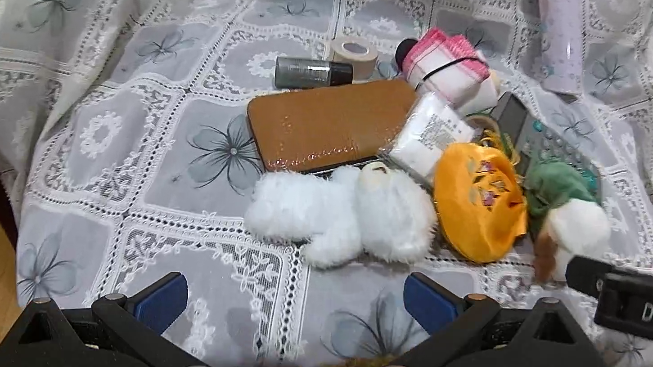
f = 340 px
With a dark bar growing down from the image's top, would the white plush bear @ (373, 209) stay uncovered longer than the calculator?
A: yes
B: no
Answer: A: yes
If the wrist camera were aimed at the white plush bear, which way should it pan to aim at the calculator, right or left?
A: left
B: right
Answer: B: right
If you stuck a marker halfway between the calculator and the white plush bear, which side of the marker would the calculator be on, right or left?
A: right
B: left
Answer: A: right
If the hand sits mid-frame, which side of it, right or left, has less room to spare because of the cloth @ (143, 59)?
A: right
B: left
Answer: B: left
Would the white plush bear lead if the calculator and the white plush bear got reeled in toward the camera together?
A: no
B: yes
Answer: B: yes
